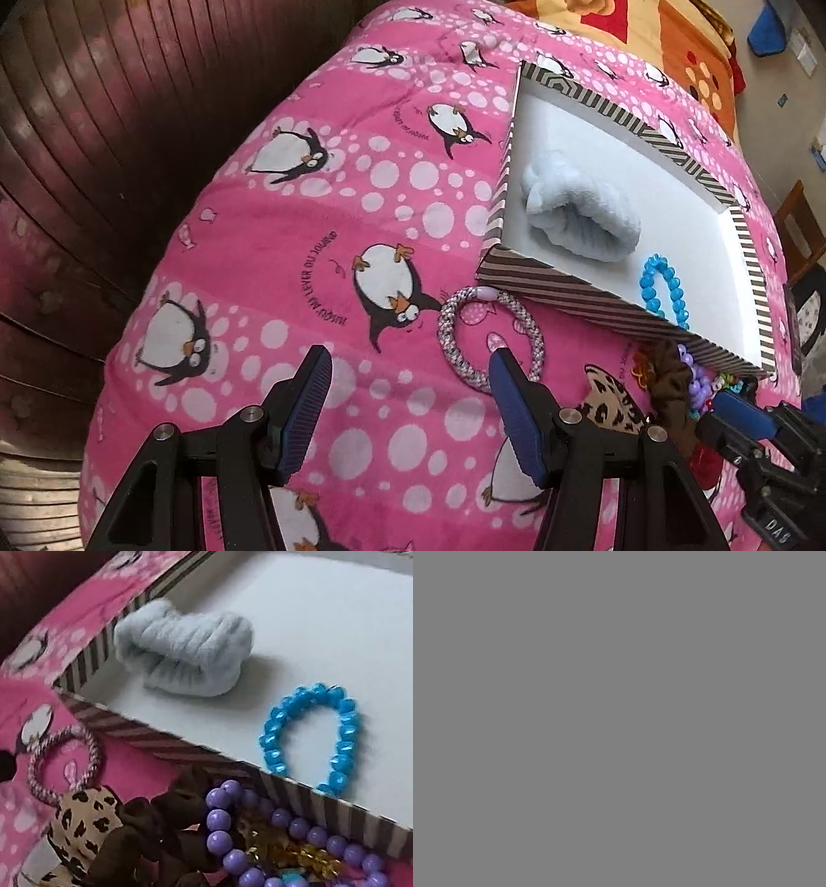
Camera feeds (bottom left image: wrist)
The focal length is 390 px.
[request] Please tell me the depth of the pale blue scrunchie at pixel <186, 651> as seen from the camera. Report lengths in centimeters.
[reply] Approximately 20.5 centimeters.
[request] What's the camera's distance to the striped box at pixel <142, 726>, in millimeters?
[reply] Roughly 182 millimeters from the viewpoint.
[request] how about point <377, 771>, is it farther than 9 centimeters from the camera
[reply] yes
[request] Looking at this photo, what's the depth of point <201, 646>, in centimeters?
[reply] I'd estimate 20.2 centimeters.
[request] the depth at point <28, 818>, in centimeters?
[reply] Point <28, 818> sits about 21.7 centimeters away.
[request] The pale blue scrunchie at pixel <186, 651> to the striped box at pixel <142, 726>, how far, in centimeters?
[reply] Roughly 4.9 centimeters.
